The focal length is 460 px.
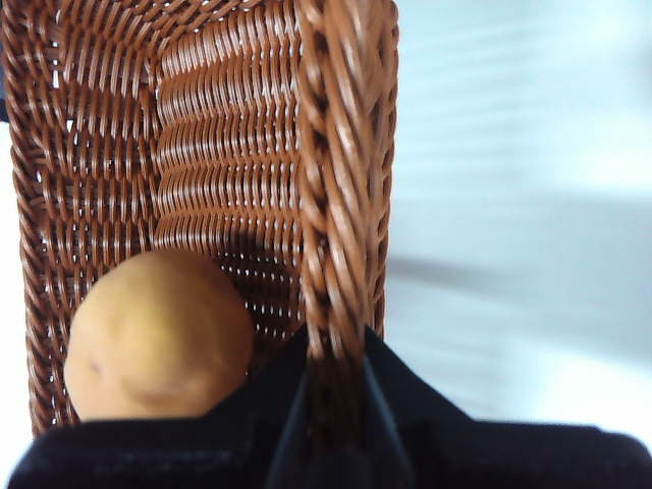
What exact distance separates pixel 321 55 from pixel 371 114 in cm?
1.7

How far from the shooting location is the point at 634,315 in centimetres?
19.5

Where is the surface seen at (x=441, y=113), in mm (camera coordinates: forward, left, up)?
(258, -60, 73)

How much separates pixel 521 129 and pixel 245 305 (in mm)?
161

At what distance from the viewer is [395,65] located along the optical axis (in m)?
0.12

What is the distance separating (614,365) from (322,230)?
0.534 ft

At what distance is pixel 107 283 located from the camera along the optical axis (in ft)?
0.50

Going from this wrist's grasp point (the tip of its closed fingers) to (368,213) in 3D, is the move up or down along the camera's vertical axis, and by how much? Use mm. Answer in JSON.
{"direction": "up", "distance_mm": 37}

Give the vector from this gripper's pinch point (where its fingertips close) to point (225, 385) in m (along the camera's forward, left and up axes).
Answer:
(0.031, 0.037, -0.018)

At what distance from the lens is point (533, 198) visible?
224 mm

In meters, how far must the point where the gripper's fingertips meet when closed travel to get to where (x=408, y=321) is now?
0.14

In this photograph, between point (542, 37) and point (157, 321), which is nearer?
point (157, 321)

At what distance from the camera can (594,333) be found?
20.3 cm

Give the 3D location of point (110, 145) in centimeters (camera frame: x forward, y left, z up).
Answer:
(22.5, 10.9, 4.8)

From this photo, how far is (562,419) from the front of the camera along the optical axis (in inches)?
8.11

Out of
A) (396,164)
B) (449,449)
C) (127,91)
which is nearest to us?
(449,449)

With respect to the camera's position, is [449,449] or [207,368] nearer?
[449,449]

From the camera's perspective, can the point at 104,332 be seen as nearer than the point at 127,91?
Yes

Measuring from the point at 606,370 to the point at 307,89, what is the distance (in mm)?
180

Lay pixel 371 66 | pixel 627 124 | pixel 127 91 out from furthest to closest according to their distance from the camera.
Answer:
pixel 127 91 → pixel 627 124 → pixel 371 66

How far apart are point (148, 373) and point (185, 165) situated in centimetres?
10.6

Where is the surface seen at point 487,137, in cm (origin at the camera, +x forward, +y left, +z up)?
(24.1, -8.0, 5.6)

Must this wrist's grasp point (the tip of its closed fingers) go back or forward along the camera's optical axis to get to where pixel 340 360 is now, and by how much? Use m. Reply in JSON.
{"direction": "back", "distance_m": 0.019}

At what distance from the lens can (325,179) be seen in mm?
103

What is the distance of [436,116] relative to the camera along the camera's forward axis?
260mm

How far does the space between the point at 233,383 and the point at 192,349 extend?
0.02 m

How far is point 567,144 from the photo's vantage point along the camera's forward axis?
0.22m
